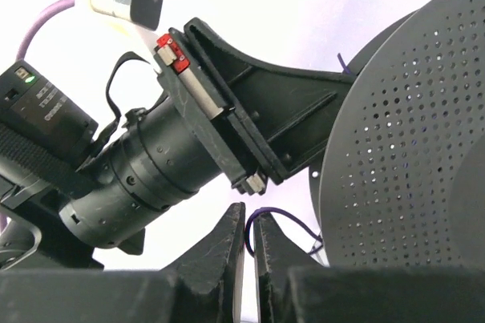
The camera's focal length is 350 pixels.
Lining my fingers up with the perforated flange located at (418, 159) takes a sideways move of 2.8 in to the right.
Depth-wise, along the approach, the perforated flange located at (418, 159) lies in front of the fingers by 0.5 in.
